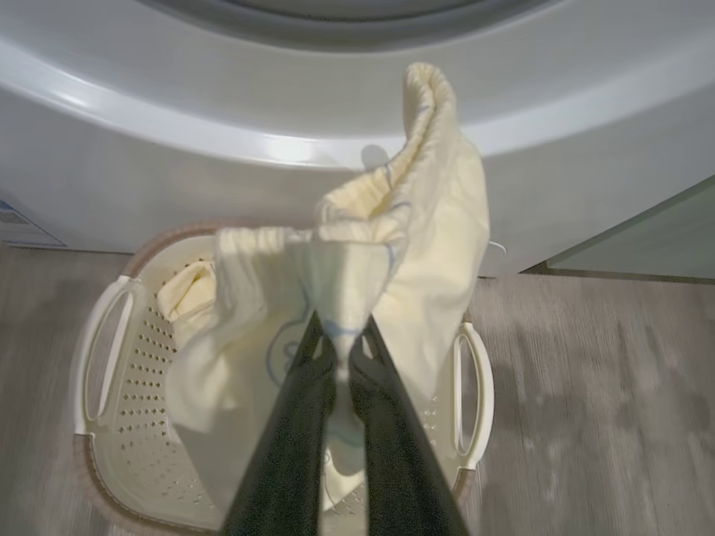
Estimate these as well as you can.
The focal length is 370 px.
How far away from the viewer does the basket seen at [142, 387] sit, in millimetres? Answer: Approx. 310 millimetres.
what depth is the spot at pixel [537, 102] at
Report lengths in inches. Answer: Approx. 7.9 inches.
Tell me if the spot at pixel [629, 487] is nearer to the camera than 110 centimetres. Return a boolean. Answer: True
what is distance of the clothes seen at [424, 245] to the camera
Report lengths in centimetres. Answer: Approx. 11.6 centimetres.
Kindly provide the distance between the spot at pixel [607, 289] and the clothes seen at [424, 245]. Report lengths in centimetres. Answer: Approx. 56.4 centimetres.
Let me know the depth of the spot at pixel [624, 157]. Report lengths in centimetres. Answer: Approx. 22.4 centimetres.
